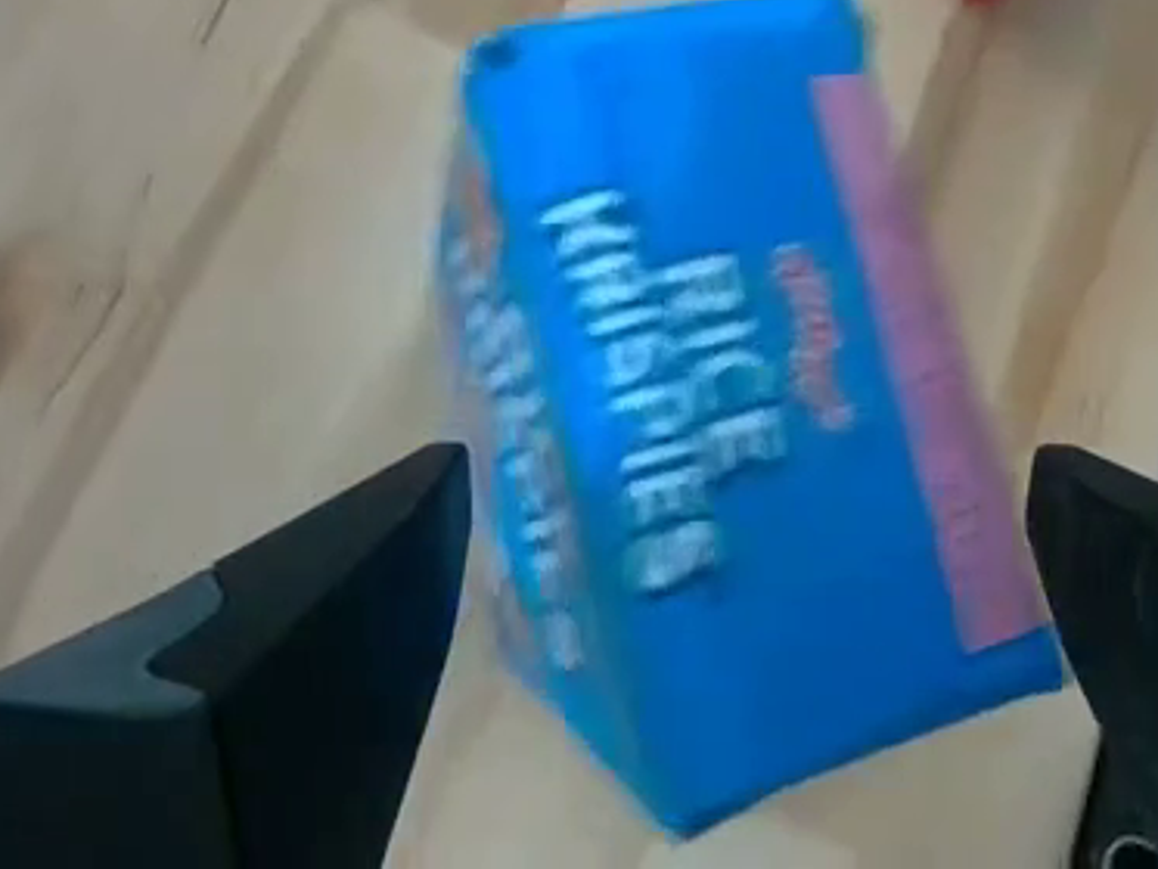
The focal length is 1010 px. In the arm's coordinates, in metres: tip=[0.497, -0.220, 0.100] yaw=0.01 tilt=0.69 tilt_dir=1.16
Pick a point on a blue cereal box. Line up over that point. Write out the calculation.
Blue cereal box: at (765, 588)
Where the gripper would land: (763, 493)
Offset right in the image ~ -0.009 m
Offset up in the image ~ -0.010 m
Image right, in the arm's axes = (cos(yaw), sin(yaw)) = (cos(0.01), sin(0.01)) = (1.000, 0.010)
Image up, in the arm's axes = (-sin(yaw), cos(yaw)) = (-0.010, 1.000)
Move = offset right * image right + offset up * image up = -0.009 * (1.000, 0.010) + (-0.010) * (-0.010, 1.000) = (-0.009, -0.010) m
Goal = tip + move = (0.497, -0.220) + (-0.009, -0.010) = (0.488, -0.230) m
Length of the move = sqrt((-0.009)**2 + (-0.010)**2) = 0.013 m
Lined up to begin with (within 0.02 m)? 0.013 < 0.02, so yes
